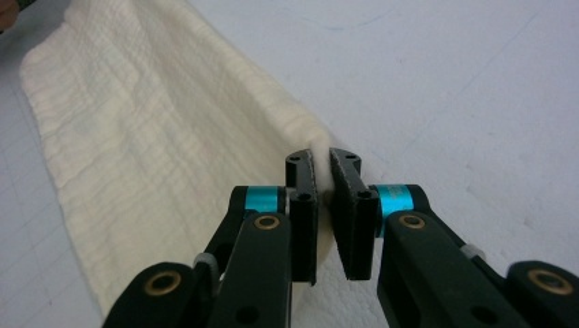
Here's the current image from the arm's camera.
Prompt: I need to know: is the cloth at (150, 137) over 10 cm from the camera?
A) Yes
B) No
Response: A) Yes

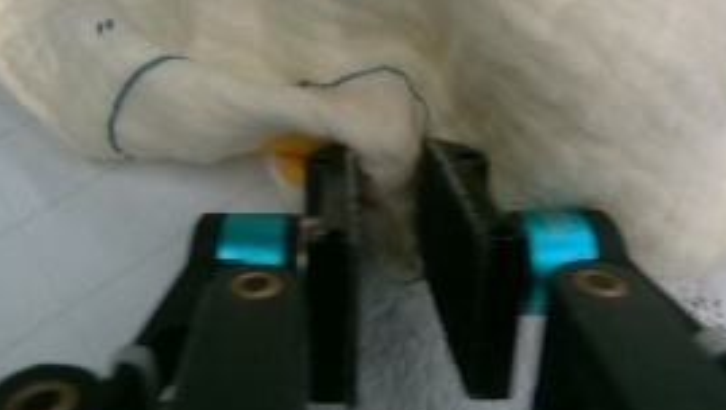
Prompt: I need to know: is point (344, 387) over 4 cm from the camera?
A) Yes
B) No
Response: A) Yes

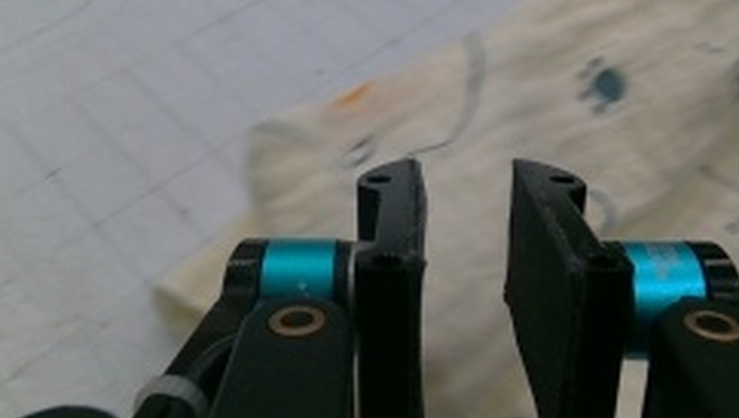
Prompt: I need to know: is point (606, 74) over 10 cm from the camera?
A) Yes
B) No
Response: A) Yes

